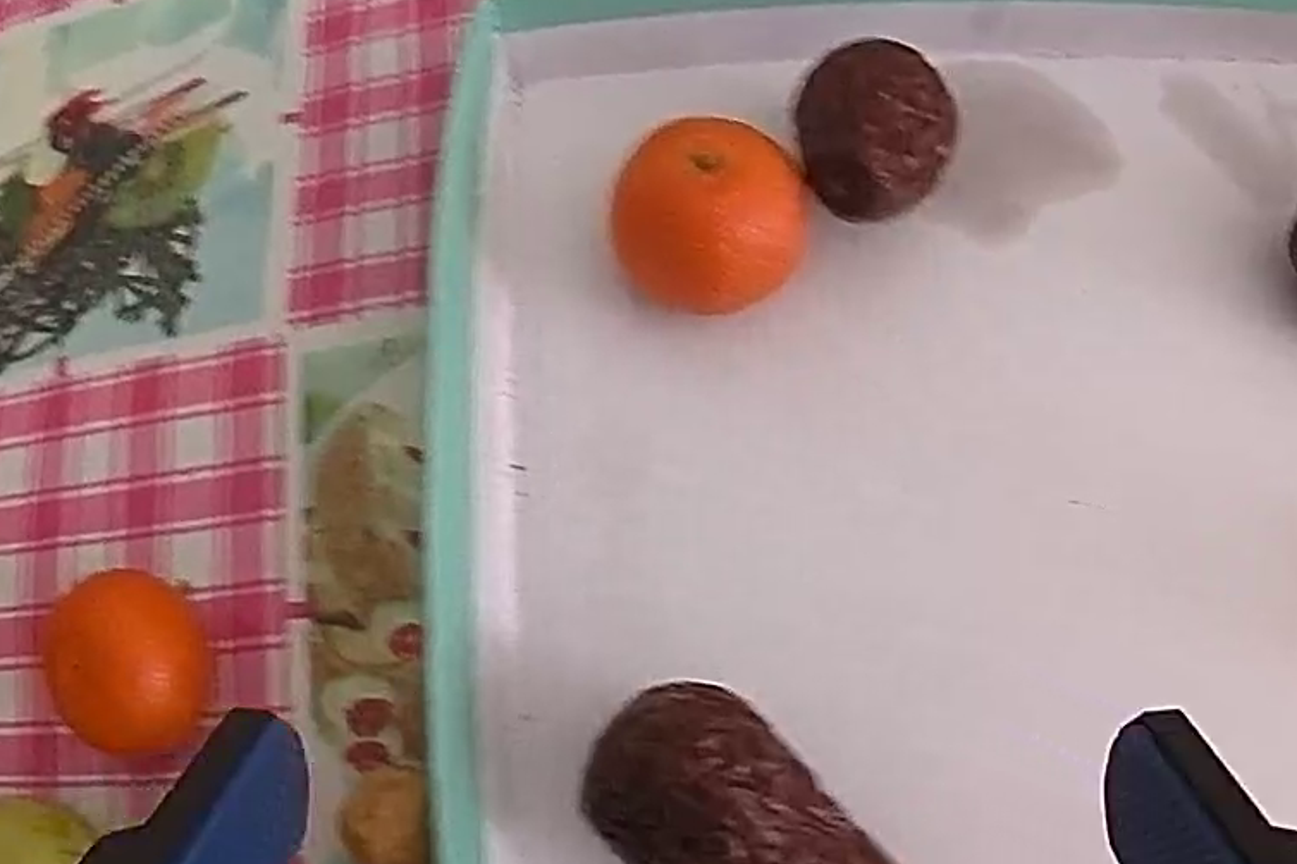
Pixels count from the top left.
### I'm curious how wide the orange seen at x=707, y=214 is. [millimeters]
35 millimeters

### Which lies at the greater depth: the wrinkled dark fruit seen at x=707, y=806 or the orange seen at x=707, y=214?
the orange

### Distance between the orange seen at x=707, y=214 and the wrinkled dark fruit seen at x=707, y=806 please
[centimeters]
9.9 centimeters

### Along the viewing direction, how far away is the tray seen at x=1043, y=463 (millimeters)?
195 millimeters

